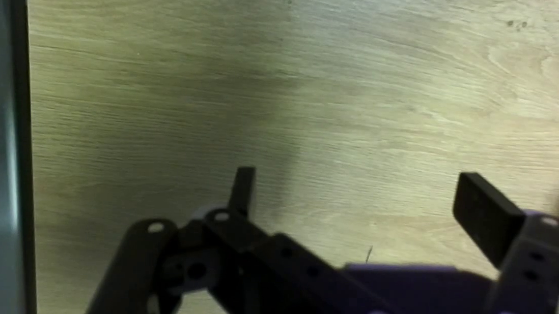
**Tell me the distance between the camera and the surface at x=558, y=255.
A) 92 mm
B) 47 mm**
A

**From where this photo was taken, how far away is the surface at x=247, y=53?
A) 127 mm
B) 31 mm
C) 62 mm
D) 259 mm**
D

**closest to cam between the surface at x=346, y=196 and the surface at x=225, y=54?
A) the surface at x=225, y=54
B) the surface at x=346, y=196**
A

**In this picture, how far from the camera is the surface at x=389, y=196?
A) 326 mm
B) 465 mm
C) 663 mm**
A

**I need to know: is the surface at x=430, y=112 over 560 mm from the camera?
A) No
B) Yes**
A

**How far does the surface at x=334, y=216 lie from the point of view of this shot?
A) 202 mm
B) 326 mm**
B

